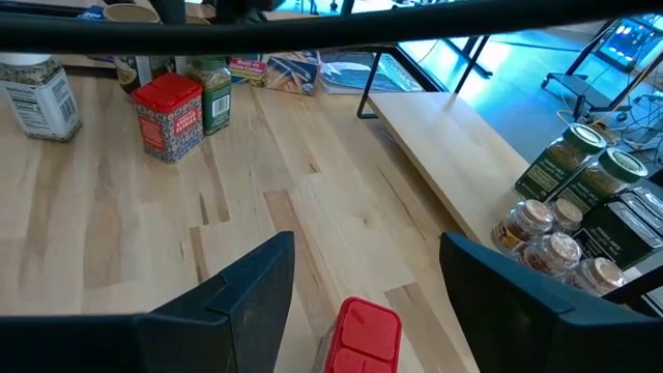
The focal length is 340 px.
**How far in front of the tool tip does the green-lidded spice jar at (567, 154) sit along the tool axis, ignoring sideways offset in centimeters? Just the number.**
28.9

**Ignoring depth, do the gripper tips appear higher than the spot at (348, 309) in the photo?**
yes

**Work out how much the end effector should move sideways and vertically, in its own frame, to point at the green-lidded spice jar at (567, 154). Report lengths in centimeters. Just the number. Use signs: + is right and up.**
(26.1, -4.6)

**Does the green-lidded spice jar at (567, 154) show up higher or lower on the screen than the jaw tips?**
higher

